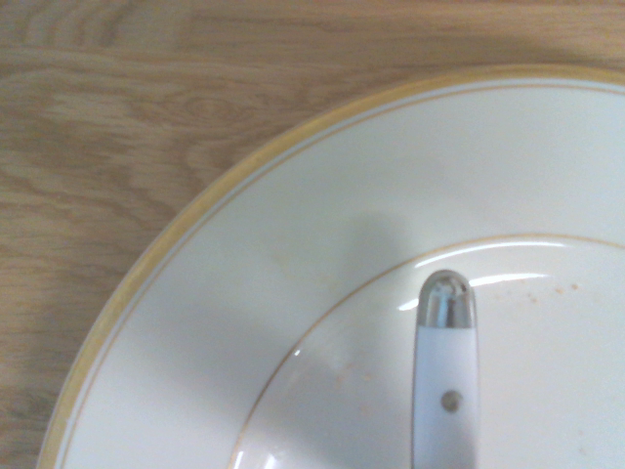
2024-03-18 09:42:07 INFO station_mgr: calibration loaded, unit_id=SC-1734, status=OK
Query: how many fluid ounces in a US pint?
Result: There are 16 US fluid ounces in a US pint.
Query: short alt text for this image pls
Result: Gold-rimmed white plate on wooden table
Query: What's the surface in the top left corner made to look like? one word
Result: Wood
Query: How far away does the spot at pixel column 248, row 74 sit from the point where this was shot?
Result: About 176 millimetres from the camera.
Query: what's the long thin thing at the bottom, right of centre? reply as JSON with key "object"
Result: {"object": "white handle with a shiny metal end cap, probably cutlery"}
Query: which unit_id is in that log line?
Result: SC-1734
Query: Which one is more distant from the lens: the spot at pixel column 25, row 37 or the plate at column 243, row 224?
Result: The spot at pixel column 25, row 37 is deeper.
